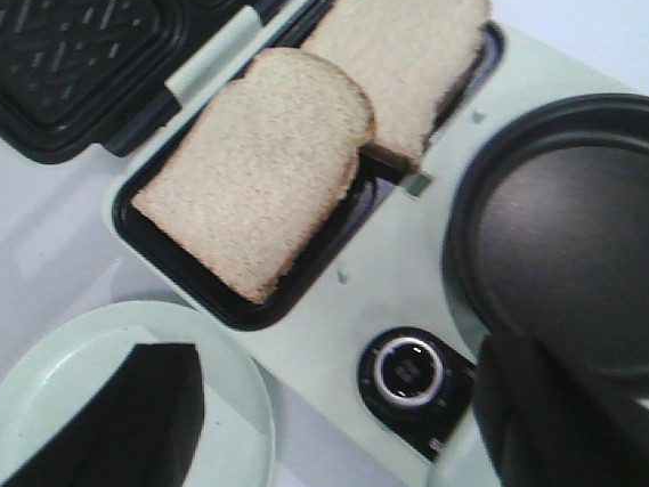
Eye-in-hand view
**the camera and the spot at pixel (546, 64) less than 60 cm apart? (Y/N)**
Y.

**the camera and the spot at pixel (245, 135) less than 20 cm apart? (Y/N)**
N.

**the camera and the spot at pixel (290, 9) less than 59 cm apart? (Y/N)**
Y.

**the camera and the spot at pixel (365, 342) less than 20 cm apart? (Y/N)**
N.

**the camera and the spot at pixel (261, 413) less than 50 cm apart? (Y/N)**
Y.

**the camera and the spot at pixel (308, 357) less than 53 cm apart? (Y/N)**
Y.

